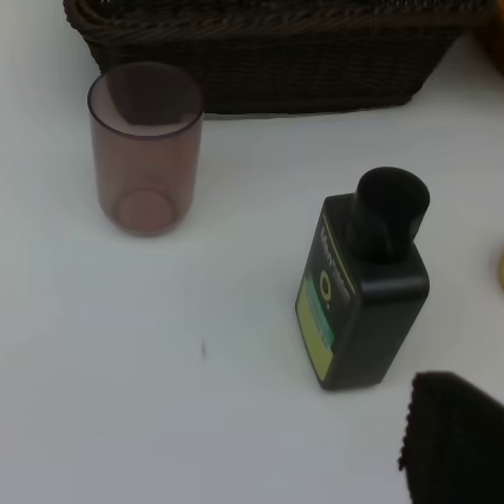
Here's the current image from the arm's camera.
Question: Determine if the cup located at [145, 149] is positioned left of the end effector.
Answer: yes

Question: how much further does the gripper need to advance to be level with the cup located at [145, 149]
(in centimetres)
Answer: That'd be 28.5 cm.

